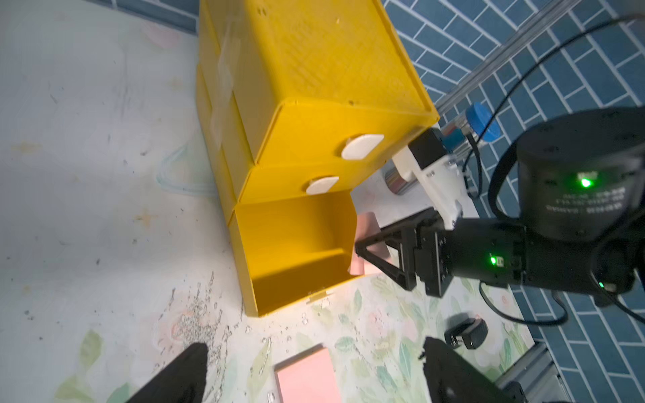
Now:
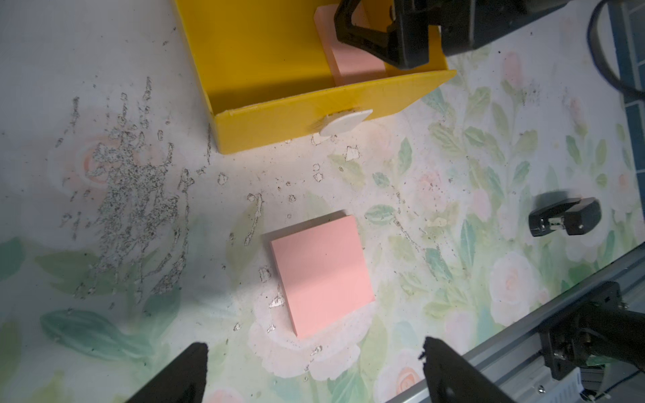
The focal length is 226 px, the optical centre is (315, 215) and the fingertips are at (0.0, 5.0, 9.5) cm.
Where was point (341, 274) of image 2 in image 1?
[321, 393]
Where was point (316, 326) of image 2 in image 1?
out of view
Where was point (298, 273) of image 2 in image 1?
[293, 395]
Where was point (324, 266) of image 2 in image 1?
[309, 388]
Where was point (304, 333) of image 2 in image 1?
out of view
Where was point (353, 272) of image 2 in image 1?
[329, 390]
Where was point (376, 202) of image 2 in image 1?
[341, 335]
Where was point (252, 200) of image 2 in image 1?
[265, 342]
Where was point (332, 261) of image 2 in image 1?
[315, 383]
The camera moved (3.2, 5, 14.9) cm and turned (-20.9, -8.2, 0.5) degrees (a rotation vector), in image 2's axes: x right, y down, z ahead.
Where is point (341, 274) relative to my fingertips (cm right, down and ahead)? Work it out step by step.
Same point in image 1: (321, 393)
Lens distortion: small, but non-square pixels can throw off triangulation
Depth by eye ≈ 19.8 cm
Right of the camera ≈ 2.3 cm
Down from the camera ≈ 4.8 cm
From the fingertips = (right, down, depth) − fingertips = (2.3, 4.8, 19.8) − (0.0, 5.0, 9.5) = (2.3, -0.2, 10.3) cm
Between the fingers? no
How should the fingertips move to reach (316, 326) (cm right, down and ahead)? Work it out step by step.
Same point in image 1: out of view, so can't triangulate
Depth by eye ≈ 18.9 cm
Right of the camera ≈ 0.1 cm
Down from the camera ≈ 8.7 cm
From the fingertips = (right, down, depth) − fingertips = (0.1, 8.7, 18.9) − (0.0, 5.0, 9.5) = (0.1, 3.7, 9.4) cm
Between the fingers? no
